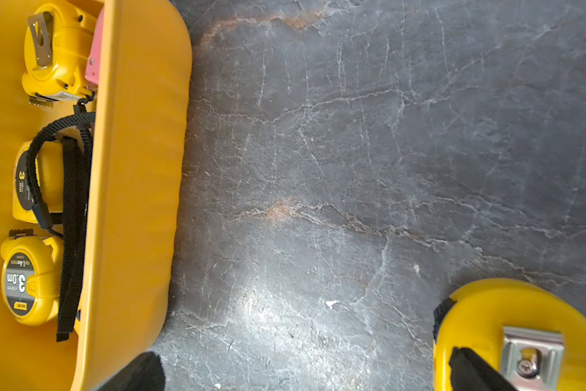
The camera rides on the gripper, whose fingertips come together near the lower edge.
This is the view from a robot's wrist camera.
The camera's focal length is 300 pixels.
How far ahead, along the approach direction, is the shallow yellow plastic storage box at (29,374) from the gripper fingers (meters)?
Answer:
0.058
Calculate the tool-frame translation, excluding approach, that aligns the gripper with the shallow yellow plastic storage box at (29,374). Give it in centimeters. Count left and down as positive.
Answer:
(16.9, 8.2)
